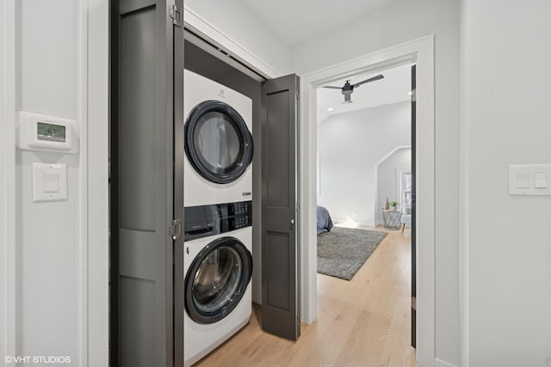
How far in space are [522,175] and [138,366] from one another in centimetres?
171

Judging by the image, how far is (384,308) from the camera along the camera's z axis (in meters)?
2.24

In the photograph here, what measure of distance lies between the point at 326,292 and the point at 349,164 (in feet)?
15.5

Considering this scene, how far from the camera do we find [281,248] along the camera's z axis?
1.86 m

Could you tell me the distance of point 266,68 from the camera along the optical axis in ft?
6.17

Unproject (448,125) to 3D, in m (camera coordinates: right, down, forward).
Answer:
(1.10, -0.37, 1.46)

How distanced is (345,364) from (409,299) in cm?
127

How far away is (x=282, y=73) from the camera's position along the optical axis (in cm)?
209

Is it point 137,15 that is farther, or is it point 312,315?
point 312,315

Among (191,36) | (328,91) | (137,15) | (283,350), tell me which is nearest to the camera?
(137,15)

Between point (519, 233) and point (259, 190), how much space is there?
1.91 m

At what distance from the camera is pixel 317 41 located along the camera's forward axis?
201 cm

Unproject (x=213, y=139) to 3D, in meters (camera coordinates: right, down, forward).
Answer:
(-0.43, -0.30, 1.59)

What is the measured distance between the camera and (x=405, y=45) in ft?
5.24

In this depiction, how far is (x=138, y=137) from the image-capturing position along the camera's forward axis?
2.96 feet

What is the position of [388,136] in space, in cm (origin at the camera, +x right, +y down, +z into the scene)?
(299, -125, 605)

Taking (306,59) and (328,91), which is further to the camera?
(328,91)

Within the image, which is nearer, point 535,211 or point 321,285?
point 535,211

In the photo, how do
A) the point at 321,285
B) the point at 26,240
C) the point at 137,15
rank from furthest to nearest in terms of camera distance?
1. the point at 321,285
2. the point at 137,15
3. the point at 26,240

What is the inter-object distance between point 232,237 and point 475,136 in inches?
59.3

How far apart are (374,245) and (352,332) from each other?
2754 mm

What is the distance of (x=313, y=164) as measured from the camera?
2.08m

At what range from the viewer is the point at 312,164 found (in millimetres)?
2062
